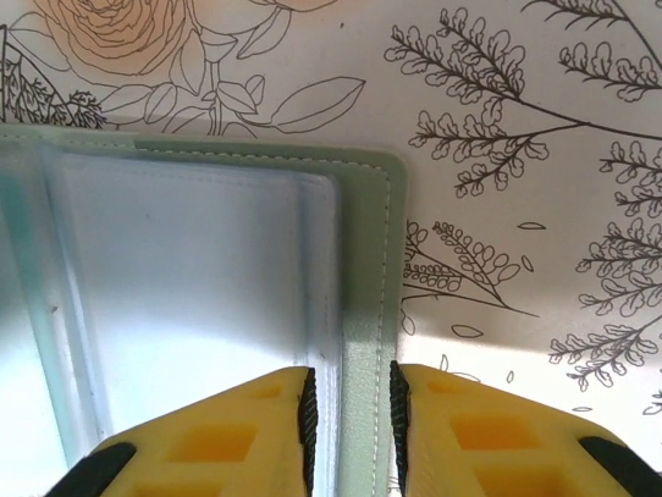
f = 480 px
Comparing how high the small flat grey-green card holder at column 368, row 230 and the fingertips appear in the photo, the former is higher.
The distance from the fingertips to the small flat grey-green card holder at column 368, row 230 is 3.1 cm.
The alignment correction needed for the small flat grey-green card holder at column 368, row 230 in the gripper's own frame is 0.3 cm to the right and 2.6 cm up.
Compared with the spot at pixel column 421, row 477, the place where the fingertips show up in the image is higher.
